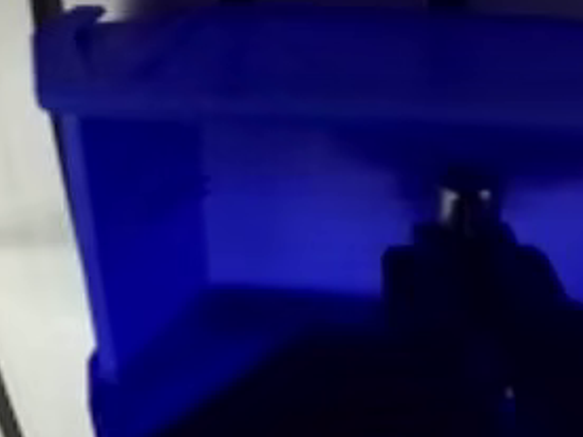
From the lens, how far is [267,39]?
0.519 feet

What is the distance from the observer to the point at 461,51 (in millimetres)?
151

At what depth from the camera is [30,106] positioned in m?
0.210

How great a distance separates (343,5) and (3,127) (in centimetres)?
9.9

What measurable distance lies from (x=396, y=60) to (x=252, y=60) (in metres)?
0.026

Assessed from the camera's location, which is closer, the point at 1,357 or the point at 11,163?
the point at 11,163

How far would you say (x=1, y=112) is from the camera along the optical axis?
0.212 m

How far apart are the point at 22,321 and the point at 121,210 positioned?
81 mm

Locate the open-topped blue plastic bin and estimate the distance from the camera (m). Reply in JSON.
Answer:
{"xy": [269, 66], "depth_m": 0.140}

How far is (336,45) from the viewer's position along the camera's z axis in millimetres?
154

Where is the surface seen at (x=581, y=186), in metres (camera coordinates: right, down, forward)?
(0.074, -0.008, 0.197)

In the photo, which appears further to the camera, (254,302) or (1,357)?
(1,357)

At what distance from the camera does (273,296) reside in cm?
22.4

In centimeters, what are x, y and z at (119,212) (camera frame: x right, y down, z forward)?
(-4.0, -0.1, 18.7)

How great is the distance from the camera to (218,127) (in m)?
0.202

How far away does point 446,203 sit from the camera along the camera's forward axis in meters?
0.176

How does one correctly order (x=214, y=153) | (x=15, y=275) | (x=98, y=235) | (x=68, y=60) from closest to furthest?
(x=68, y=60), (x=98, y=235), (x=214, y=153), (x=15, y=275)

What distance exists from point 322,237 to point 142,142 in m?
0.056
